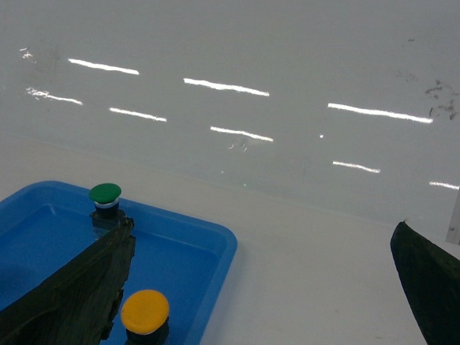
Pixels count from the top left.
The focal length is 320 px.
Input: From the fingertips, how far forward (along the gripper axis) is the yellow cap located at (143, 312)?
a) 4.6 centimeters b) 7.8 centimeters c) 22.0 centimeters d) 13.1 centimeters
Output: b) 7.8 centimeters
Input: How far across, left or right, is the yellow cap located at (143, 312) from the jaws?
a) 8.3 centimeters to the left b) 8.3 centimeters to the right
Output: a) 8.3 centimeters to the left
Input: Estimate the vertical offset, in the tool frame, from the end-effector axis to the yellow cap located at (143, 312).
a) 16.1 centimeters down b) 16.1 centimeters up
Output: a) 16.1 centimeters down
